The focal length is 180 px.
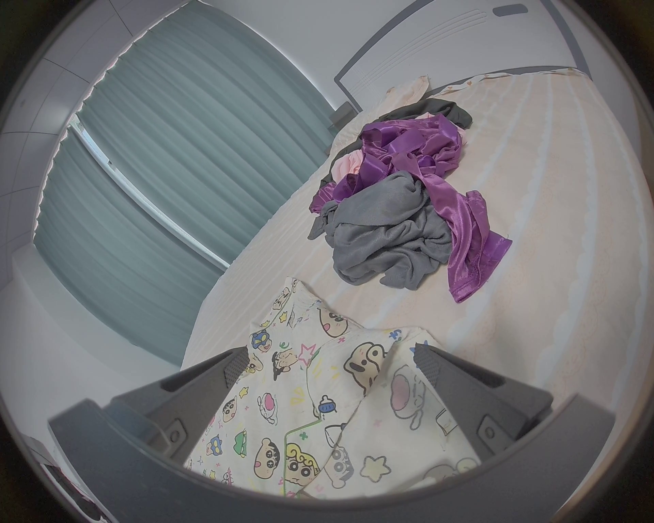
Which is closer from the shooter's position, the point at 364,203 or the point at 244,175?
the point at 364,203

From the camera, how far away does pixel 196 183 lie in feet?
3.70

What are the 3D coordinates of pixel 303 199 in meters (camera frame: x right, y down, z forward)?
(-0.108, -0.279, 0.772)

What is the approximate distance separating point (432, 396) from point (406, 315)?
7.6 cm

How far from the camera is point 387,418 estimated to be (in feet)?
0.34

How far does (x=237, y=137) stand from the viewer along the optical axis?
1134 mm

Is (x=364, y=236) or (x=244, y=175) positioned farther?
(x=244, y=175)

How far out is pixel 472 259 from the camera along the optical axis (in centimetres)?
13.2

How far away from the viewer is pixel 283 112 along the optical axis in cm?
119.4

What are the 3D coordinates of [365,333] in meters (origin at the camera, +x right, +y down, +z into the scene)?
(0.035, 0.065, 0.150)

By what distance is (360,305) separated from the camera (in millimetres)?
204

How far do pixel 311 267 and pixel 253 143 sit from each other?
141.4 centimetres

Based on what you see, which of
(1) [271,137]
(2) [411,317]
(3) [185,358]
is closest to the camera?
(2) [411,317]

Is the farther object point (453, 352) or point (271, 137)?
point (271, 137)

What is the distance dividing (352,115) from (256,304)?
1.51 meters

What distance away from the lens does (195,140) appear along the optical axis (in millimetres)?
1006

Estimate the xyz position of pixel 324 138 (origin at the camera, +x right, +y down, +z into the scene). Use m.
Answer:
(-0.020, -1.119, 1.415)

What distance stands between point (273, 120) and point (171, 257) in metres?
1.46

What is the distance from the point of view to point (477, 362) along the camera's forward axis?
0.303ft

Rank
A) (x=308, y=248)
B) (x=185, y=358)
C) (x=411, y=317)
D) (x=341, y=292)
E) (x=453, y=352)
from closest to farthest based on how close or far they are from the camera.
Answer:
(x=453, y=352)
(x=411, y=317)
(x=341, y=292)
(x=308, y=248)
(x=185, y=358)

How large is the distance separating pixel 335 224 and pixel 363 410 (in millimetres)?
201

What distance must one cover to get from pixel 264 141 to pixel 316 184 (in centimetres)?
88.9

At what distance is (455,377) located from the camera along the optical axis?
54 millimetres
